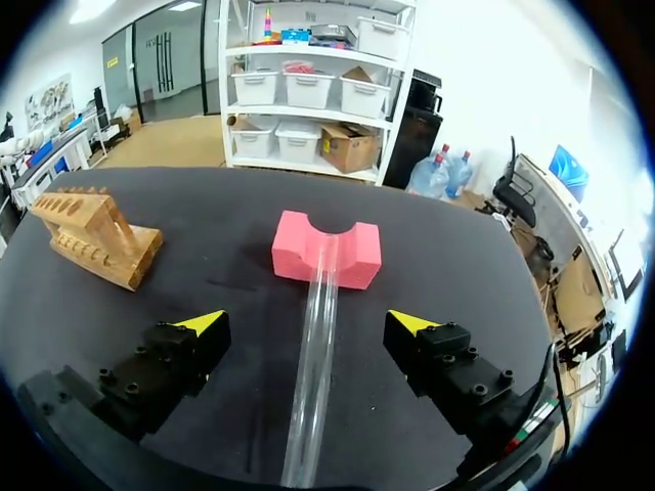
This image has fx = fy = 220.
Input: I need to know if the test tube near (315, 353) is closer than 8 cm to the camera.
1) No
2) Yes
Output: 1
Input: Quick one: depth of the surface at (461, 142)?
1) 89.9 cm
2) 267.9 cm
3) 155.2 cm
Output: 3
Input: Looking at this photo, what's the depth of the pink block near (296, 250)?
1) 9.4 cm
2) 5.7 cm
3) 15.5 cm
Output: 3
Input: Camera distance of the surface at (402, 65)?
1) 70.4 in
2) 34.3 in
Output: 2
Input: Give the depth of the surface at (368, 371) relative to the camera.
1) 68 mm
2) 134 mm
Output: 2
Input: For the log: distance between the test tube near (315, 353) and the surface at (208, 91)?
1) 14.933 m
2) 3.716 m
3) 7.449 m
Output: 2
